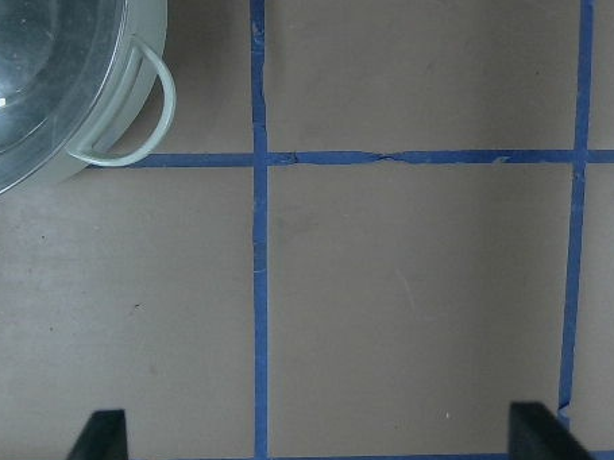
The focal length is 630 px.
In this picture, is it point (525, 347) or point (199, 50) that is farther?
point (525, 347)

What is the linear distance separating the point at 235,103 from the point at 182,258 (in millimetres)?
121

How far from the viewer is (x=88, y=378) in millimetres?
475

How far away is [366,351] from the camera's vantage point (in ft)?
1.60

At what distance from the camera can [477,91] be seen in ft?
1.50

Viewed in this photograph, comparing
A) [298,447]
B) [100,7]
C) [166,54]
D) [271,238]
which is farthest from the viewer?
[298,447]

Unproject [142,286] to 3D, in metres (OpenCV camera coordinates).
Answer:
(-0.123, 0.042, 0.465)

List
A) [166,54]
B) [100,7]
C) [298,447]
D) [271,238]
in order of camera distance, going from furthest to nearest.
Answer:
[298,447] → [271,238] → [166,54] → [100,7]

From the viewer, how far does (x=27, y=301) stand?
1.510ft

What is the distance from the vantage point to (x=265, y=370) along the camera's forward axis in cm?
48.4

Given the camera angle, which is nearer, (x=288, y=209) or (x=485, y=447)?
(x=288, y=209)

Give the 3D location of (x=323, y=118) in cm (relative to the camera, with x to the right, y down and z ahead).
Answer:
(1.2, -8.1, 45.3)

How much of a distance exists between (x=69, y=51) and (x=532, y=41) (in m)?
0.32

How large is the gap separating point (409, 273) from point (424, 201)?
0.06m

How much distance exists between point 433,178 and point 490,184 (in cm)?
4.2

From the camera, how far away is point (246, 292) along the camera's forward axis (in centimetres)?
47.2

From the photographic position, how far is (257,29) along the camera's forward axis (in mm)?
438

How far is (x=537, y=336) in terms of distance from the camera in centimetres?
49.7

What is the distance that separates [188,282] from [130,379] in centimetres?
8.8

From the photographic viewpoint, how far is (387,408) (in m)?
0.50

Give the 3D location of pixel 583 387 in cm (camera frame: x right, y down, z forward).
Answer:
(21.4, 12.2, 50.8)

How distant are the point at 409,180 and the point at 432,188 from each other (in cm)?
1.8

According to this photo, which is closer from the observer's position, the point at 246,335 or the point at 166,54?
the point at 166,54
